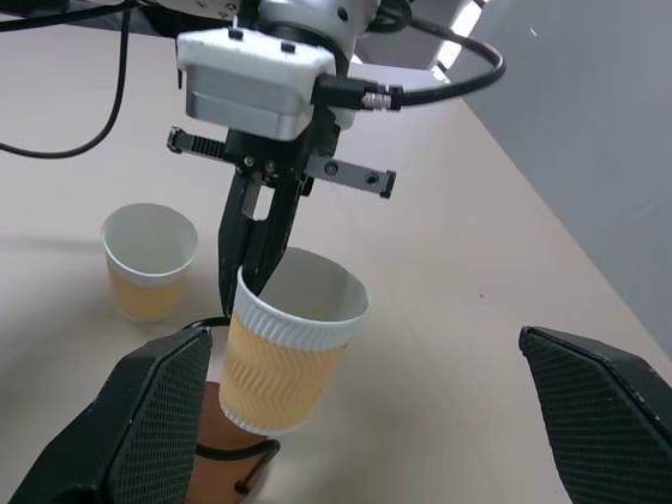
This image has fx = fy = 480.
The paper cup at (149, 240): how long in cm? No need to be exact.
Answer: 10 centimeters
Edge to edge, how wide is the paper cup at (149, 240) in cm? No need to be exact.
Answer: 6 centimeters
